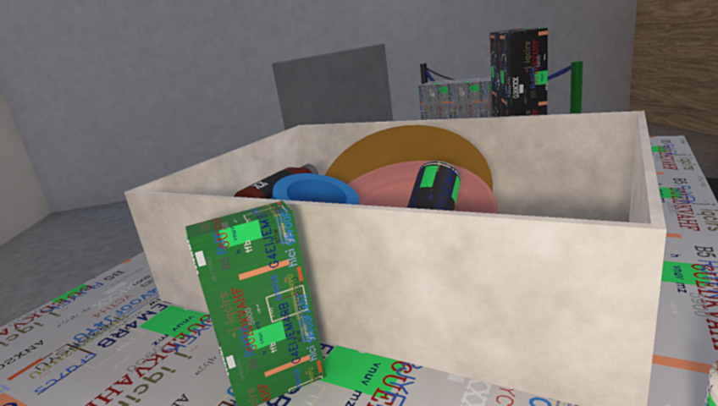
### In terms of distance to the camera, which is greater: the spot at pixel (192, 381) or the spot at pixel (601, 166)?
spot at pixel (601, 166)

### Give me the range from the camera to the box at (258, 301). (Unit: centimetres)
40.0

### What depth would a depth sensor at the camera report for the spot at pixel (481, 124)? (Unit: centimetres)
72.3

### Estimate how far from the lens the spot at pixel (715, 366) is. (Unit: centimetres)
28.4

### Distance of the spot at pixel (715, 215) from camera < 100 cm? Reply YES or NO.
YES.

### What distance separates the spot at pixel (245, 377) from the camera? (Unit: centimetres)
41.5

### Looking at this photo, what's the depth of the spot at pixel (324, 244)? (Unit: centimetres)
45.2

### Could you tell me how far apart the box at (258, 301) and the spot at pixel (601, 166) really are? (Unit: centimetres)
54.2

